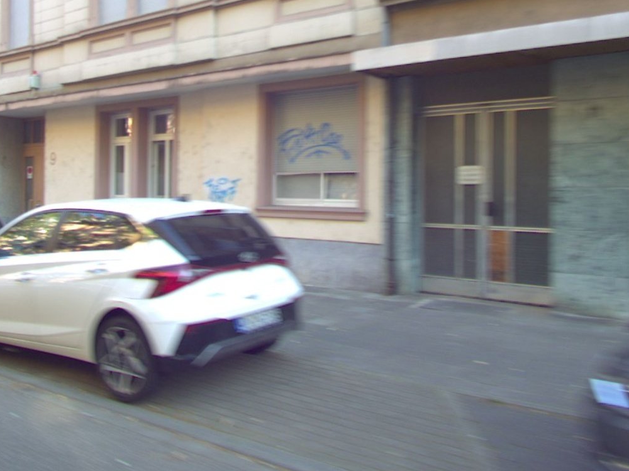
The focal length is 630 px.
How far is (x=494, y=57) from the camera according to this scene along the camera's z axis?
25.3 feet

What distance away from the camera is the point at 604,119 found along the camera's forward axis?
24.6ft

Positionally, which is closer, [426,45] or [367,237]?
[426,45]

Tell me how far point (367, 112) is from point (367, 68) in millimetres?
1066

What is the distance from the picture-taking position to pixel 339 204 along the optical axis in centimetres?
984

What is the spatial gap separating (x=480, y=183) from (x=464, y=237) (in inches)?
29.1

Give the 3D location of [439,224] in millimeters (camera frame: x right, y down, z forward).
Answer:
(1730, -166, 9046)

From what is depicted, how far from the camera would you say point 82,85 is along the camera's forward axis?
1269 centimetres

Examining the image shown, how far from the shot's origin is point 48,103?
1246 cm

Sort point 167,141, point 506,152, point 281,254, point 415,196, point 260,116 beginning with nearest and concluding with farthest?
point 281,254 < point 506,152 < point 415,196 < point 260,116 < point 167,141

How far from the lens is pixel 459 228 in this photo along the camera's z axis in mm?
8826

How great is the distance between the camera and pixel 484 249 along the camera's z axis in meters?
8.71

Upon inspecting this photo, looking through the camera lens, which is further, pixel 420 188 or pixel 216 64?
pixel 216 64

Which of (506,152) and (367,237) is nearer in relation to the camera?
(506,152)

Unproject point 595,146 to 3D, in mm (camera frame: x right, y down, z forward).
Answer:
(3228, -1021, 7624)

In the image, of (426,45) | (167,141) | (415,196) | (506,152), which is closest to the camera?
(426,45)

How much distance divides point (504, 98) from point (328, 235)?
3.11 metres

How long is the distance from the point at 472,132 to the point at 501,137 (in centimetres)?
43

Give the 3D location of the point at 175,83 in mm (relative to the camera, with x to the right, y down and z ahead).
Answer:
(-2378, -2534, 10428)

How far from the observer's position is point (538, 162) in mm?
8309

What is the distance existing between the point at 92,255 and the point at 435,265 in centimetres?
552

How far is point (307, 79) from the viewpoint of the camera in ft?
31.8

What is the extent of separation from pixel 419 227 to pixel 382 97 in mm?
1871
